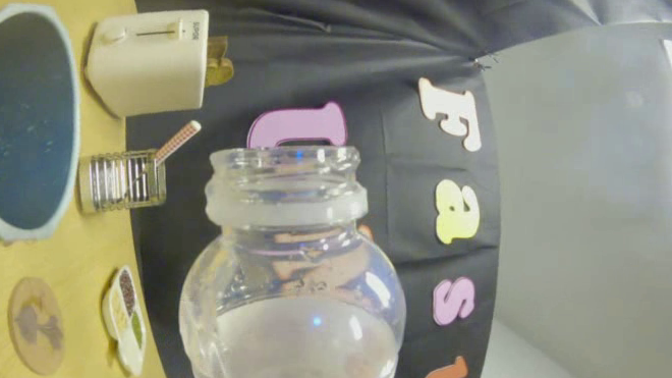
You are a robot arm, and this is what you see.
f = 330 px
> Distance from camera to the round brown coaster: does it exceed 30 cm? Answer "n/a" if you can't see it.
No.
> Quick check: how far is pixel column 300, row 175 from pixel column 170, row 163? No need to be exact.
Approx. 79 cm.
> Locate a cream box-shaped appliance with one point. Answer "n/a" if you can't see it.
column 152, row 61
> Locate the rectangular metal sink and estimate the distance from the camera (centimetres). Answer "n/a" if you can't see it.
n/a
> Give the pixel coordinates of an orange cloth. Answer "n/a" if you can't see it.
n/a
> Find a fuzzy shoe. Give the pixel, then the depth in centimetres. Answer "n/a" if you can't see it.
n/a
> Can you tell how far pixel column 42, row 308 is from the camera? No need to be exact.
Approx. 15 cm.
